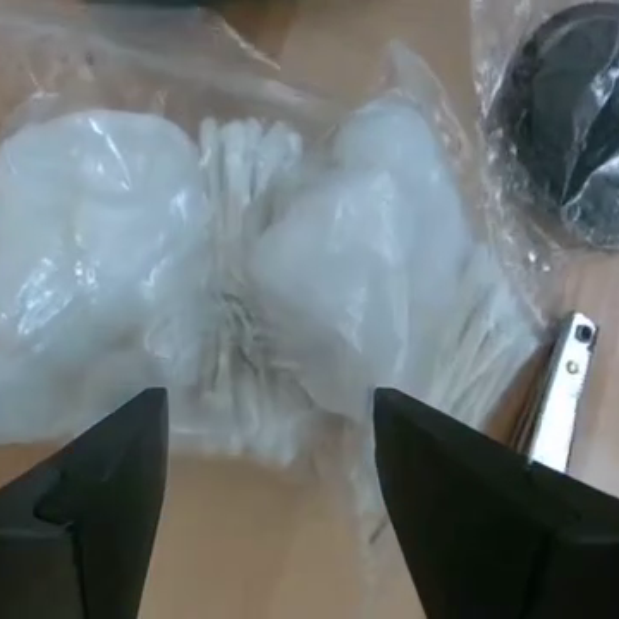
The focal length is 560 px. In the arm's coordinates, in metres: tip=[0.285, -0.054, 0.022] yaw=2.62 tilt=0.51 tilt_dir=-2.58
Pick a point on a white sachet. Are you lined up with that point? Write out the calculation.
White sachet: at (226, 294)
Spot straight below the gripper: (252, 405)
Offset right in the image ≈ -0.007 m
Offset up in the image ≈ 0.025 m
Image right, in the arm's axes = (cos(yaw), sin(yaw)) = (cos(2.62), sin(2.62)) = (-0.867, 0.498)
Image up, in the arm's axes = (-sin(yaw), cos(yaw)) = (-0.498, -0.867)
Move = offset right × image right + offset up × image up = -0.007 × (-0.867, 0.498) + 0.025 × (-0.498, -0.867) = (-0.006, -0.025) m
Goal = tip + move = (0.285, -0.054) + (-0.006, -0.025) = (0.279, -0.079) m
Distance to move = √((-0.006)² + (-0.025)²) = 0.026 m
Lined up (within 0.02 m)? 0.026 ≥ 0.02, so no
